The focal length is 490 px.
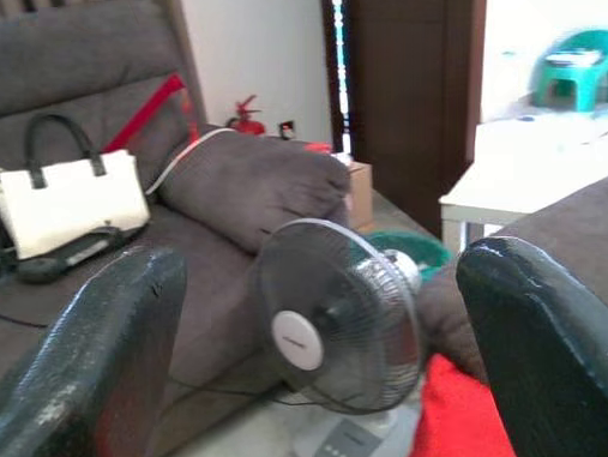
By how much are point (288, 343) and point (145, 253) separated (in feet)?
2.342

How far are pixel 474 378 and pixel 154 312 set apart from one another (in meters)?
0.539

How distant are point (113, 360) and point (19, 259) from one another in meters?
1.033

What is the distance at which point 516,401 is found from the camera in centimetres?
8.3

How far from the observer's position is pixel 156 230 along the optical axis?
106.1 cm

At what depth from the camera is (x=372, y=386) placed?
0.754 metres

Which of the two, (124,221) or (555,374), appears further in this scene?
(124,221)

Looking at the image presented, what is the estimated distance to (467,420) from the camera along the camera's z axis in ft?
1.685

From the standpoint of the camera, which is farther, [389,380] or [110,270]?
[389,380]

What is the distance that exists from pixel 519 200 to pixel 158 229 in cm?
87.4

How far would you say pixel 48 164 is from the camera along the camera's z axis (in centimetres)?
108.1

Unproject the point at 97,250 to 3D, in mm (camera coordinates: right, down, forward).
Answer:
(-402, 42, 935)

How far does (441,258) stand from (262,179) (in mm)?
503

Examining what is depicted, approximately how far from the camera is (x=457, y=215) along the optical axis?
4.128 feet

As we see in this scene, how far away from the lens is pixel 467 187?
132.5 centimetres

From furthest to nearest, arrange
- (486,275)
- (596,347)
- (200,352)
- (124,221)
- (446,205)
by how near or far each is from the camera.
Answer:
1. (446,205)
2. (124,221)
3. (200,352)
4. (486,275)
5. (596,347)

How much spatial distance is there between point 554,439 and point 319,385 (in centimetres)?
74.2

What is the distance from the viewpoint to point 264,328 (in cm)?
82.3

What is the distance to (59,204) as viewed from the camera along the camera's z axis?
39.27 inches

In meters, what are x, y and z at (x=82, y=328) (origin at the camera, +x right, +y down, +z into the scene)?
(-0.030, 0.014, 0.065)

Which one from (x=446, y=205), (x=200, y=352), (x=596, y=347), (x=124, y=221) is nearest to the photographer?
(x=596, y=347)

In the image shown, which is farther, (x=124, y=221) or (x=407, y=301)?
(x=124, y=221)

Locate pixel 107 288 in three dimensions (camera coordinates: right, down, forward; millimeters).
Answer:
(-31, 9, 75)
